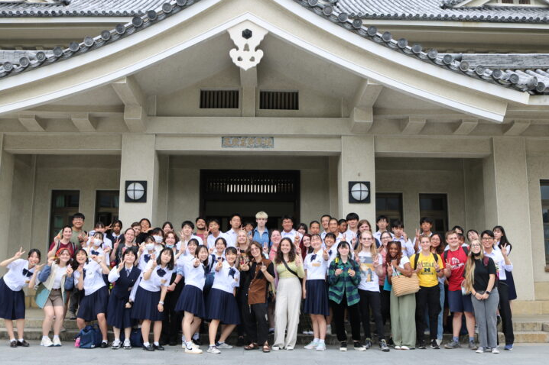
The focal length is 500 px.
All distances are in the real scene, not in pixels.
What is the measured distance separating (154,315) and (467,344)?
497cm

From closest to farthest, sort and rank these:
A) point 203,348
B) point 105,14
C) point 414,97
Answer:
point 203,348 → point 414,97 → point 105,14

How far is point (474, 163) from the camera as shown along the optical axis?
11.8 metres

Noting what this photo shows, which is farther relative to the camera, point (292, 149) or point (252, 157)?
point (252, 157)

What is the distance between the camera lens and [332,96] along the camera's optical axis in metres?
10.1

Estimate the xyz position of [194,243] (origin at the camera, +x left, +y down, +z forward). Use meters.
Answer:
(1.18, 0.91, 7.31)

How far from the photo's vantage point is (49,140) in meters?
9.98

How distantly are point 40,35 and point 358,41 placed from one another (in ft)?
26.6

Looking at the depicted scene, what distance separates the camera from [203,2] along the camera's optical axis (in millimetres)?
8332

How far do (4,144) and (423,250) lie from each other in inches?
327

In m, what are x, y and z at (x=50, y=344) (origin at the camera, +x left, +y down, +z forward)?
(3.34, 2.41, 7.35)

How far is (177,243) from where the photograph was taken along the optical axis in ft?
26.2

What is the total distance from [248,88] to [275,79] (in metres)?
0.60

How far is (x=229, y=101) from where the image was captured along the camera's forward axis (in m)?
10.2

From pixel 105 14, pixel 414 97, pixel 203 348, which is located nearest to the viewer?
pixel 203 348

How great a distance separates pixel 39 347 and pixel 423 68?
24.6 feet

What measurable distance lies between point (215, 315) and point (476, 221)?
23.6ft

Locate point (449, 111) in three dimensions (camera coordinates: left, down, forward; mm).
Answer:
(-3305, -1333, 9402)

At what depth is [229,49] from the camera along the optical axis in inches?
364

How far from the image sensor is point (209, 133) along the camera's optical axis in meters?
9.81

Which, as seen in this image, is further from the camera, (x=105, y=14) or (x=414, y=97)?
(x=105, y=14)

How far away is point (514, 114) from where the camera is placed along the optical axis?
9.35 meters

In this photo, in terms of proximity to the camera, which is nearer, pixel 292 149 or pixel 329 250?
pixel 329 250
